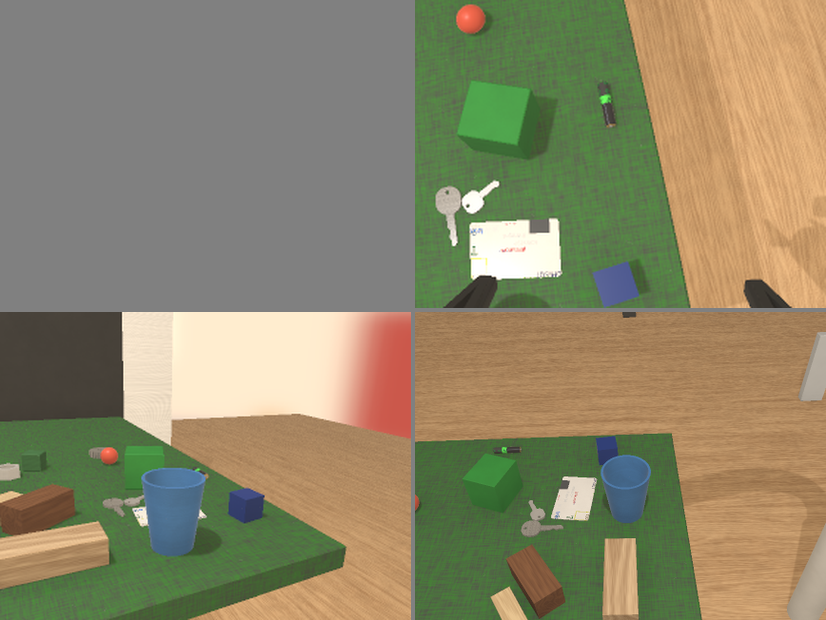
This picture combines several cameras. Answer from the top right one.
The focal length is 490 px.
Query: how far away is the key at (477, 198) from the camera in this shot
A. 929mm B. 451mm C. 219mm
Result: B
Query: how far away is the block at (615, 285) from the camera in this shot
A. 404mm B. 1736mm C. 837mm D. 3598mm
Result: A
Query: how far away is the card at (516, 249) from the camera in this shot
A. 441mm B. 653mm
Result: A
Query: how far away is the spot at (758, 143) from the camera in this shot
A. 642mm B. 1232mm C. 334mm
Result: B
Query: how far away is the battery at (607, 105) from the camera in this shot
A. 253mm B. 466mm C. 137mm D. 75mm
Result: B
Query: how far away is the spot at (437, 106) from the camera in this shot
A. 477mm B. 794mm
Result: A
